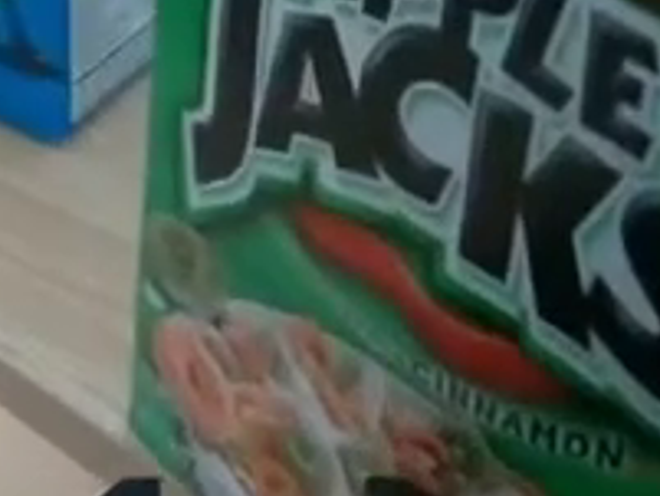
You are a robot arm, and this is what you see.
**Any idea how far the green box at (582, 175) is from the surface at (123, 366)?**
It's about 9.0 centimetres.

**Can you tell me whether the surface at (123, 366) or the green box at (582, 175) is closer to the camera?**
The green box at (582, 175) is the nearer one.

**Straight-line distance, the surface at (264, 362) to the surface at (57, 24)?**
About 8.5 centimetres apart.

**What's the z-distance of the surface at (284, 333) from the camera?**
11.5 centimetres.

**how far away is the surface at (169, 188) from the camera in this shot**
Somewhere near 11.8 centimetres.

